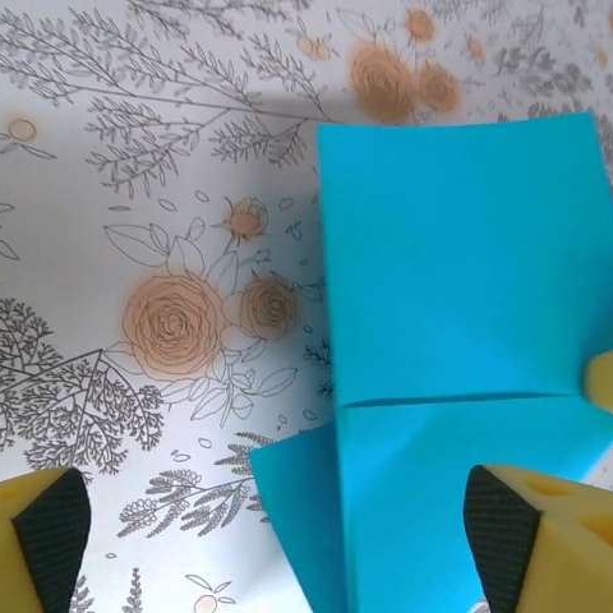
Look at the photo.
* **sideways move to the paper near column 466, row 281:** Right 63 mm
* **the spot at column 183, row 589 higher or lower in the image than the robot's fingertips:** Lower
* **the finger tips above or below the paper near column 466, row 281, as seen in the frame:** Below
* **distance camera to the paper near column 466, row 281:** 160 mm
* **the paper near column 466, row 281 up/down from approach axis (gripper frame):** Up 9 mm
